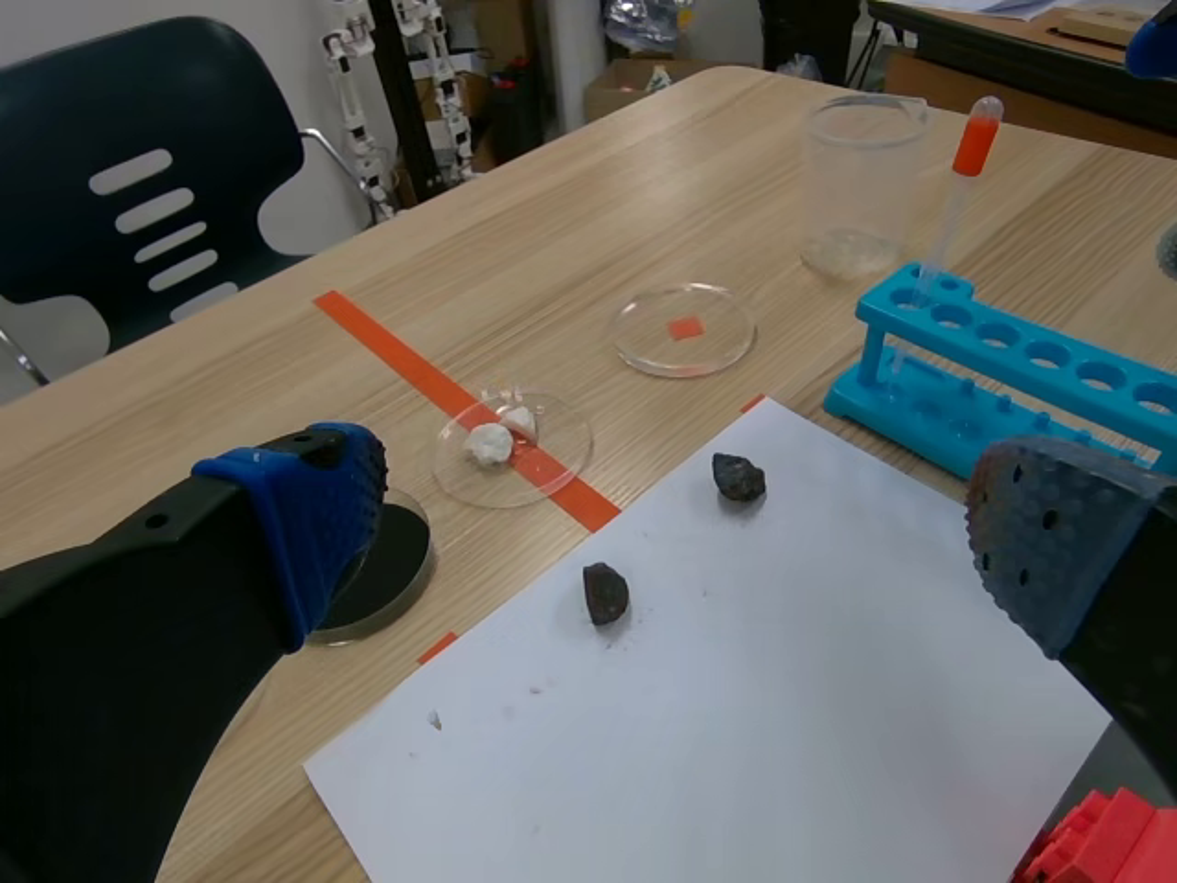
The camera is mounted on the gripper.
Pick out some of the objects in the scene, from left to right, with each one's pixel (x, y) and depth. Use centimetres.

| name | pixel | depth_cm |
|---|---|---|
| dark blue chair | [138, 166] | 99.1 |
| black round disc | [396, 571] | 34.7 |
| white rock | [490, 444] | 39.5 |
| white rock | [521, 420] | 40.7 |
| clear petri dish | [563, 447] | 40.5 |
| dark rock | [605, 591] | 31.4 |
| cardboard box | [624, 81] | 215.4 |
| clear petri dish | [685, 330] | 46.7 |
| dark rock | [736, 479] | 35.2 |
| white paper sheet | [788, 659] | 30.2 |
| clear plastic beaker | [863, 151] | 42.9 |
| blue test tube rack | [948, 420] | 37.1 |
| plastic dropper | [984, 118] | 28.4 |

